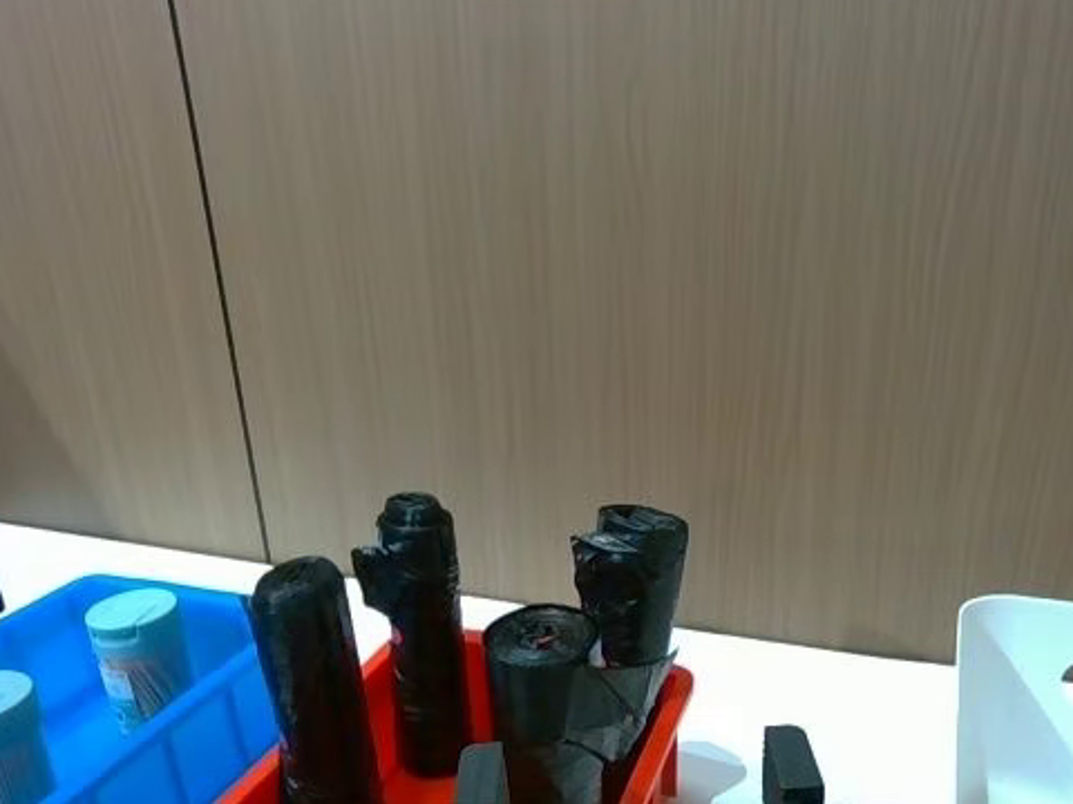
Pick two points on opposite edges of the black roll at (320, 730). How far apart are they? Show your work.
True span: about 3.5 cm
Endpoints: (283, 736), (367, 724)
Apparent span = sqrt((367 - 283)^2 + (736 - 724)^2) = 85 px
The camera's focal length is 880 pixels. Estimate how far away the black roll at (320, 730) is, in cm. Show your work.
Distance = focal length * true span / apparent span = 880 * 3.5 / 85 = 36.2 cm
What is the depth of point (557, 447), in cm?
63.1
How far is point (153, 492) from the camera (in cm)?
76.3
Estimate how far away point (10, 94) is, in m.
0.664
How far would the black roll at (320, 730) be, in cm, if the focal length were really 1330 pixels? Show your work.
Distance = focal length * true span / apparent span = 1330 * 3.5 / 85 = 54.8 cm
